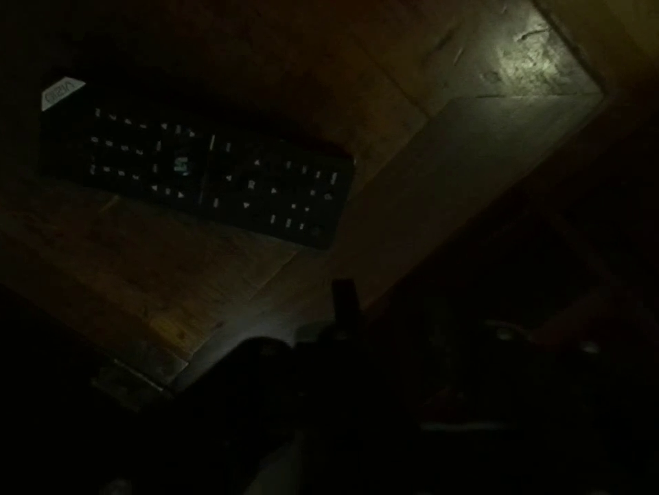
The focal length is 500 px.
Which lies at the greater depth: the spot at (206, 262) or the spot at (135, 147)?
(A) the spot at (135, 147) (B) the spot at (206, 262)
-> (B)
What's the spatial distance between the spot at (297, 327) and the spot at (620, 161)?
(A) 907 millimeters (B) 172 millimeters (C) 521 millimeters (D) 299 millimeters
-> (A)
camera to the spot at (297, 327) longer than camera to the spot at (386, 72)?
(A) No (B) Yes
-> (B)
